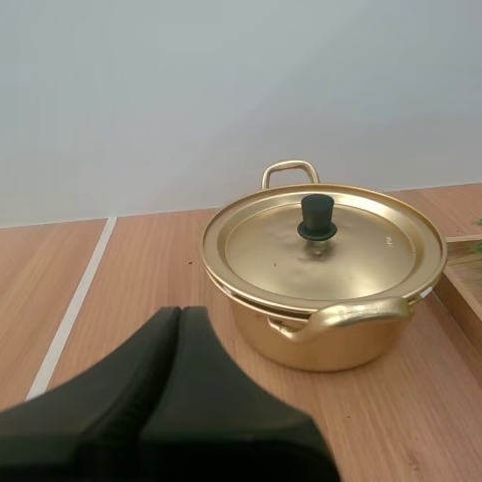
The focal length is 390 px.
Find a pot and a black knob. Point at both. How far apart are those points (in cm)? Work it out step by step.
Pot: pixel (328, 270), depth ≈ 25.1 cm
Black knob: pixel (318, 217), depth ≈ 26.9 cm
Offset across the image ≈ 3.5 cm
Depth offset = 26.9 - 25.1 = 1.8 cm
Distance = √(offset across the image² + depth offset²) = √(3.5² + 1.8²) = 3.9 cm
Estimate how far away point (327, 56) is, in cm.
40.8
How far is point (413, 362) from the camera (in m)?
0.27
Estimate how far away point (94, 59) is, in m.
0.41
